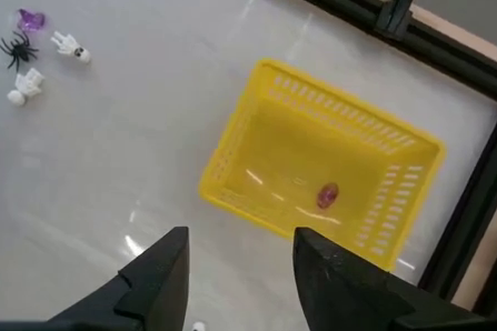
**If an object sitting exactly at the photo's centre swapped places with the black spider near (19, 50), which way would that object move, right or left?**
left

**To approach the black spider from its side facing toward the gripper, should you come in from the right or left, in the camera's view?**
right

